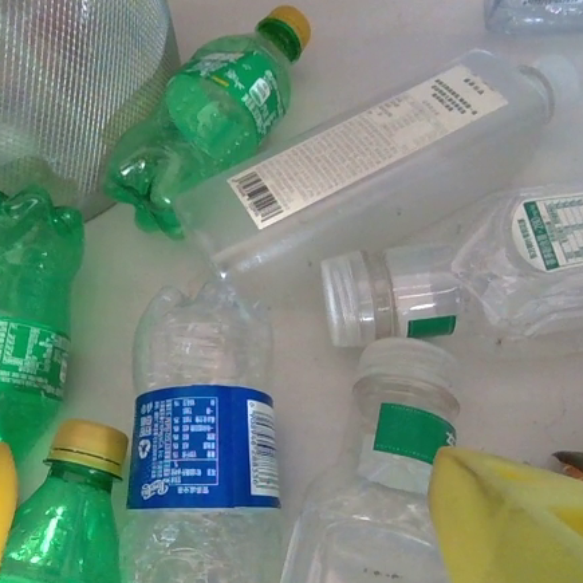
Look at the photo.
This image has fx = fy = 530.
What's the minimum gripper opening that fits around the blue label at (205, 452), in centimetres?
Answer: 5.2 centimetres
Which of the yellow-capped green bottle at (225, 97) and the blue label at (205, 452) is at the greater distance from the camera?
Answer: The yellow-capped green bottle
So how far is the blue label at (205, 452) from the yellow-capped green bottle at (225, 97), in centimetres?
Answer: 17.9 centimetres
